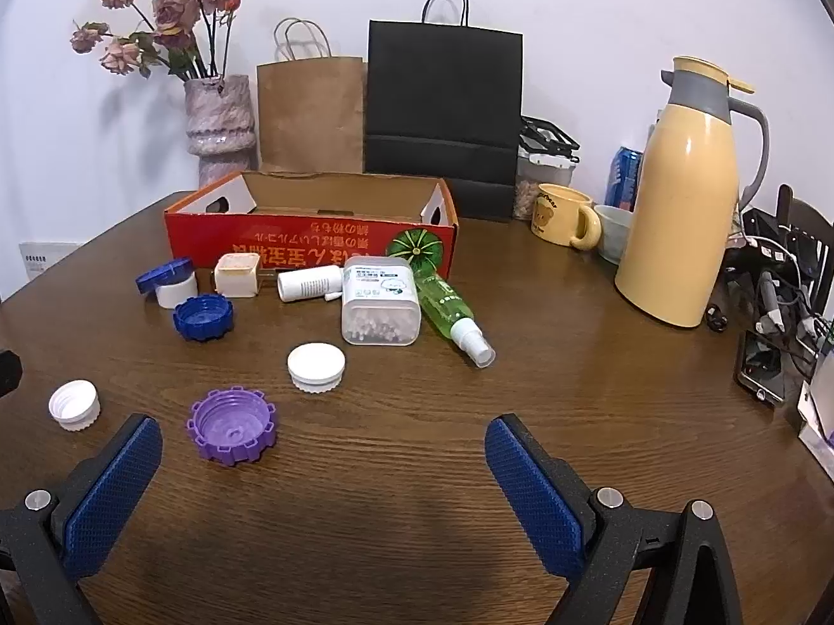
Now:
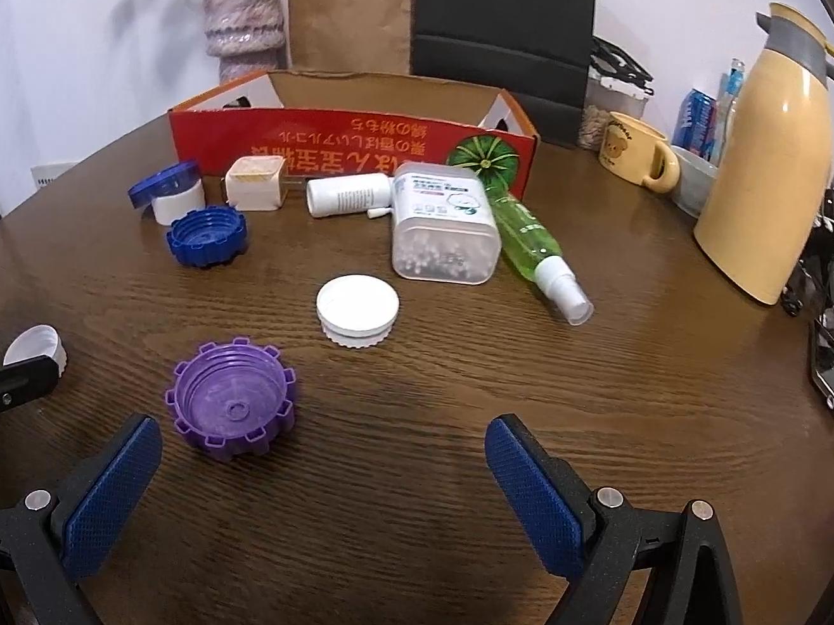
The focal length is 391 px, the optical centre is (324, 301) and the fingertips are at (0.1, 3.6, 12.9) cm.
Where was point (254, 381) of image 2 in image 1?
[246, 416]
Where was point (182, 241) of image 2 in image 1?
[184, 321]
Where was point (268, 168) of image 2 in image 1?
[247, 263]
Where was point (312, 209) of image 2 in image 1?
[282, 296]
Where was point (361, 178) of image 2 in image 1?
[319, 269]
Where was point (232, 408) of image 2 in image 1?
[231, 434]
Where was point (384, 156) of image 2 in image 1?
[337, 251]
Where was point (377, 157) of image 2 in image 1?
[331, 252]
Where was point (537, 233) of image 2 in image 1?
[454, 303]
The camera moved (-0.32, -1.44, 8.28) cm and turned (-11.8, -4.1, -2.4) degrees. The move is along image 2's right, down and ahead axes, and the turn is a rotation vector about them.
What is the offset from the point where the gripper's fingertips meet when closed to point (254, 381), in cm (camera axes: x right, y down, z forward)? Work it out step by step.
Match in image 1: (246, 416)
Lens distortion: too large to triangulate
Estimated depth ≈ 16.3 cm
Right of the camera = (x - centre x) × depth / focal length = (254 - 324) × 16.3 / 391 = -2.9 cm
Down from the camera = (y - centre y) × depth / focal length = (381 - 301) × 16.3 / 391 = 3.3 cm
From the fingertips = (right, down, depth) - fingertips = (-2.9, 3.3, 16.3) - (0.1, 3.6, 12.9) = (-3.0, -0.3, 3.4) cm
Between the fingers? no
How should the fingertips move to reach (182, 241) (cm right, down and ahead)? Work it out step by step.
Match in image 1: (184, 321)
Lens distortion: small
Without the rotation = (184, 321) rotated by (11.8, 4.1, 2.4) degrees = (214, 235)
Disparity in x = 214 - 182 = 32 px
Pixels from centre = 214 - 324 = -110 px
Depth = (focal length × move right - pixels from centre × move ahead) / disparity = (391 × (-0.32) - (-110) × 8.28) / 32 = (-125.12 - (-910.8)) / 32 = 785.68 / 32 = 24.6 cm
Right of the camera ≈ -9.5 cm
Down from the camera ≈ -4.0 cm
From the fingertips = (right, down, depth) - fingertips = (-9.5, -4.0, 24.6) - (0.1, 3.6, 12.9) = (-9.6, -7.6, 11.7) cm
Between the fingers? no
